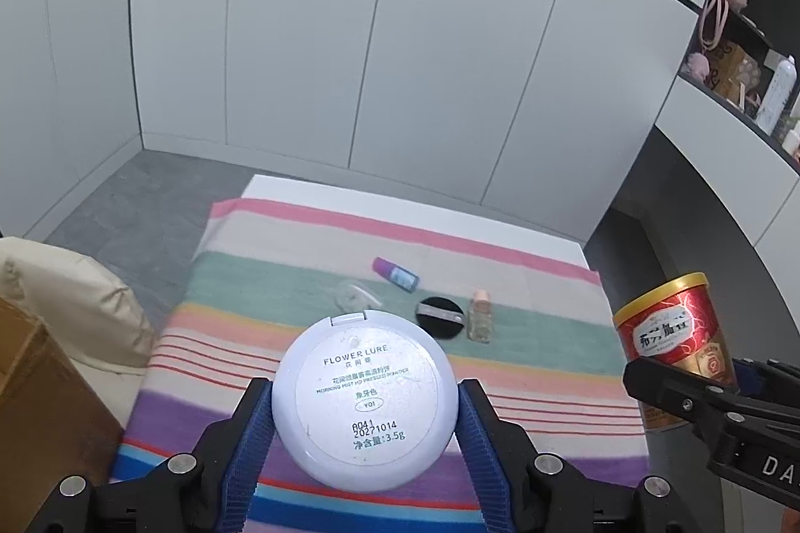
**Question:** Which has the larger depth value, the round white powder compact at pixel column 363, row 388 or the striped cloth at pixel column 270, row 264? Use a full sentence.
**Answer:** Of the round white powder compact at pixel column 363, row 388 and the striped cloth at pixel column 270, row 264, the one sitting further away is the striped cloth.

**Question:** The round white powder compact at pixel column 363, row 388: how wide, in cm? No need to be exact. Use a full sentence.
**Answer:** The real-world width of the round white powder compact at pixel column 363, row 388 is close to 5 centimetres.

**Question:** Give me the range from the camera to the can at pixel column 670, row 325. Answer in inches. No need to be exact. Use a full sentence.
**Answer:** The can at pixel column 670, row 325 appears at a camera distance of 5 inches.

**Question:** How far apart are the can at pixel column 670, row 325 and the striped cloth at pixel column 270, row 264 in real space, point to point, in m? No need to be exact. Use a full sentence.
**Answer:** From the can at pixel column 670, row 325 to the striped cloth at pixel column 270, row 264 it is 0.40 metres.

